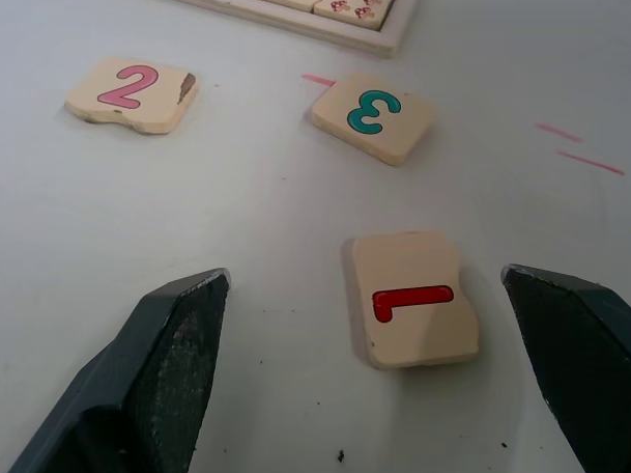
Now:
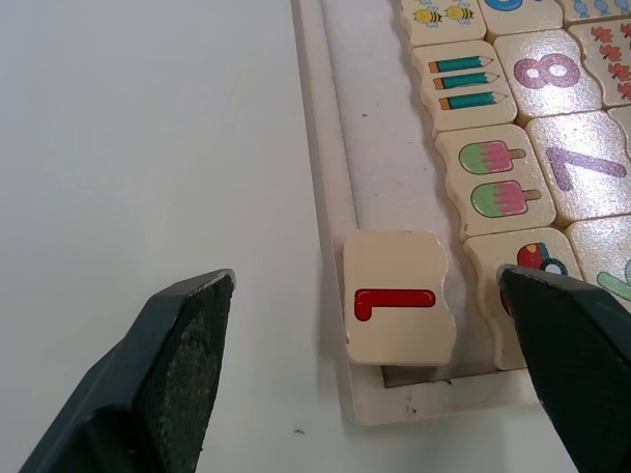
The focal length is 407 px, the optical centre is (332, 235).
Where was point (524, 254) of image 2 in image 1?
out of view
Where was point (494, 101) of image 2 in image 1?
out of view
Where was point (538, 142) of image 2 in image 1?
out of view
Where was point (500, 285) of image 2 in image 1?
on the gripper
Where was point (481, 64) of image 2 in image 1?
out of view
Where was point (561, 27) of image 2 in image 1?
out of view
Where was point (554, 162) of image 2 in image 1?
out of view
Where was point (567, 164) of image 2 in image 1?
out of view
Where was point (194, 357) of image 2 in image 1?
on the gripper
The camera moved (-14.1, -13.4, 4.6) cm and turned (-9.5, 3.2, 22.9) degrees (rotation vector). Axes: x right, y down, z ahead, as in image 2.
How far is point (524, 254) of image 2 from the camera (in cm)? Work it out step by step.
In image 1: out of view, so can't triangulate
Depth ≈ 11.1 cm
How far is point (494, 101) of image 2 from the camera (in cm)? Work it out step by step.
In image 1: out of view, so can't triangulate
Depth ≈ 13.1 cm
